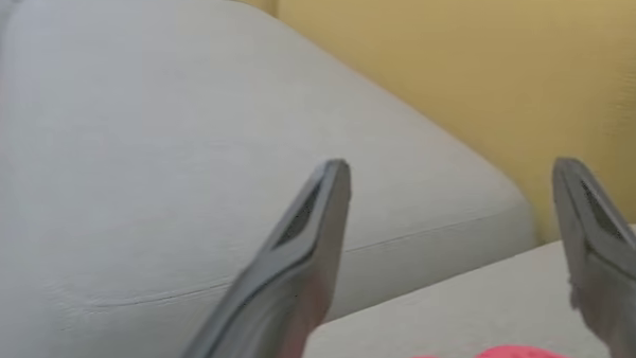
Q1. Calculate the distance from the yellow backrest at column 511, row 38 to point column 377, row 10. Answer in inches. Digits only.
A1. 15.2

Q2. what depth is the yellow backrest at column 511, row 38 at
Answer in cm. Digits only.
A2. 71.3

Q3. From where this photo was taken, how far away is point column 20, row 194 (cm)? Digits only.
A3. 57.5

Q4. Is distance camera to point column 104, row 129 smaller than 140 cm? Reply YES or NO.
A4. YES

